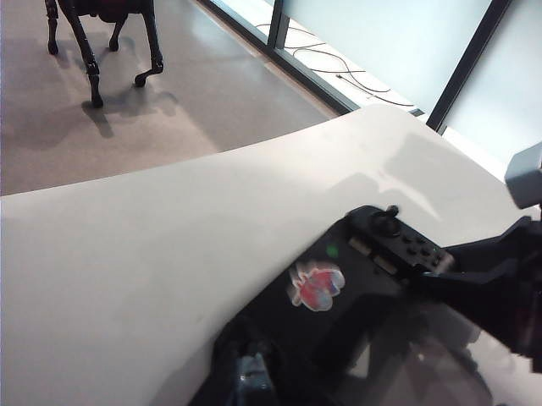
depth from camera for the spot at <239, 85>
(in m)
1.96m

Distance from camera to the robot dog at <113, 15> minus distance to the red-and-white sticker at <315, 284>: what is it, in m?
1.09m

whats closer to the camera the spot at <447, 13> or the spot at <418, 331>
the spot at <418, 331>

